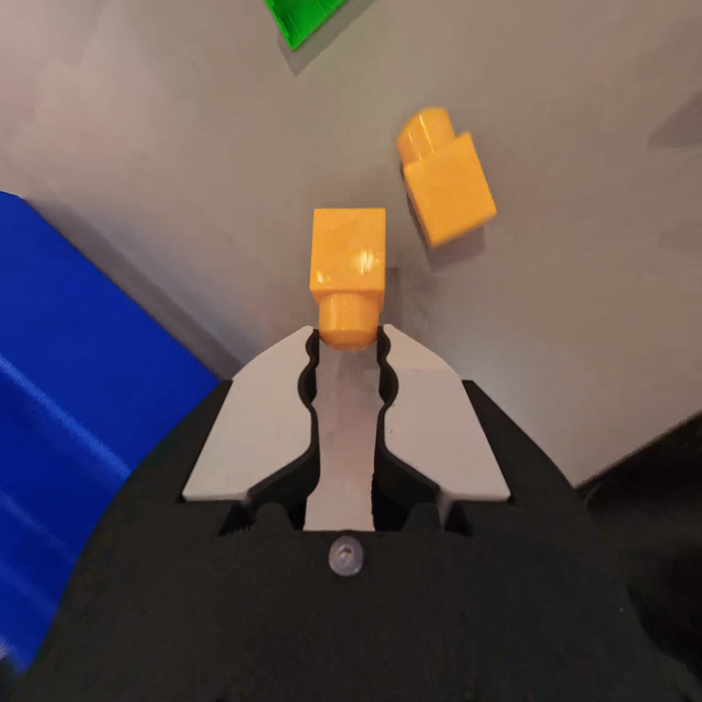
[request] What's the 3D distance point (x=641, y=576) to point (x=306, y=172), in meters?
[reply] 0.380 meters
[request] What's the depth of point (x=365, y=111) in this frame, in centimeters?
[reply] 16.4 centimeters
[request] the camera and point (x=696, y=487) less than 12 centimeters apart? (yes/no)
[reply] No
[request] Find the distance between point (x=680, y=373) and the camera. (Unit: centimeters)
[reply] 16.3 centimeters
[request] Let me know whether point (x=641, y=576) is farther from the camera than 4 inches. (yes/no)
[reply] Yes
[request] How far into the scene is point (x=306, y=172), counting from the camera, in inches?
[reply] 7.0 inches
